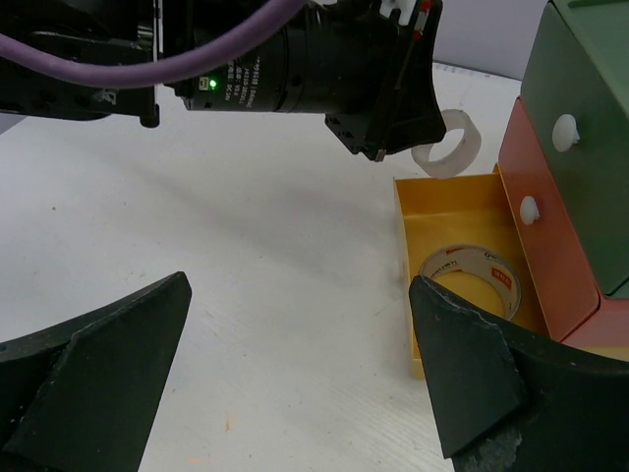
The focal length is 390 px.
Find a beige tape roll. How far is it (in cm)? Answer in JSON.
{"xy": [477, 261], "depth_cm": 35.5}
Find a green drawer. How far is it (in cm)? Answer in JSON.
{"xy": [564, 84], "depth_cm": 23.3}
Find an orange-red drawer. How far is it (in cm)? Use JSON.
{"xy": [562, 275], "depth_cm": 24.5}
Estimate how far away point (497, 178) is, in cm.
37.5
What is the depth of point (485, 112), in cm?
51.5
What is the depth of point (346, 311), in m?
0.380
